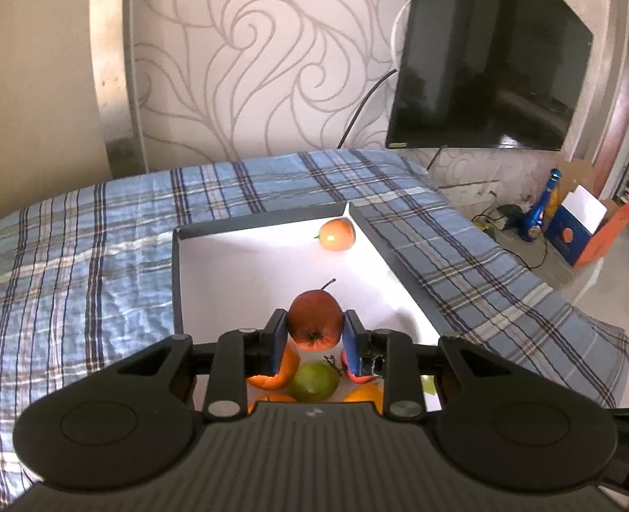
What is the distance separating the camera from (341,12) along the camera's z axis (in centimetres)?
42.0

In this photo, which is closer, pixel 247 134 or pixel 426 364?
pixel 426 364

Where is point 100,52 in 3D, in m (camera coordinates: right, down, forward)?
(-0.295, -0.276, 0.274)

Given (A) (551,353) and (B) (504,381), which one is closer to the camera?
(B) (504,381)

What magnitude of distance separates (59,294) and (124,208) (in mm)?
136

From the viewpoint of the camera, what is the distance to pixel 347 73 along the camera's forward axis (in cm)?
51.1

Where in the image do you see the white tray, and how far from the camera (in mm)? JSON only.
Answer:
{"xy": [251, 271], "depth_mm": 270}

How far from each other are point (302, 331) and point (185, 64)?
466mm

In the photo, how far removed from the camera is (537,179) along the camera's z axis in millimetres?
1094

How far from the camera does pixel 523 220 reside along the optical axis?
100.5cm

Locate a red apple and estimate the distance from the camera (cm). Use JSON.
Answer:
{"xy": [315, 321], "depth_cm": 14.2}

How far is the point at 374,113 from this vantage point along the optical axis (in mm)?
593

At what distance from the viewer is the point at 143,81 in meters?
0.38

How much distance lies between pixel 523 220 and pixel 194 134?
1157 mm

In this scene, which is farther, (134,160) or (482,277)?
(134,160)

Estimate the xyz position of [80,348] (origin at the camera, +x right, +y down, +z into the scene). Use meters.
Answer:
(-0.192, 0.078, 0.191)

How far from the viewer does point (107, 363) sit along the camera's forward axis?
0.19 meters

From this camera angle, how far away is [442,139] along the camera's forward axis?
609mm

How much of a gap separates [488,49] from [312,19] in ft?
1.28
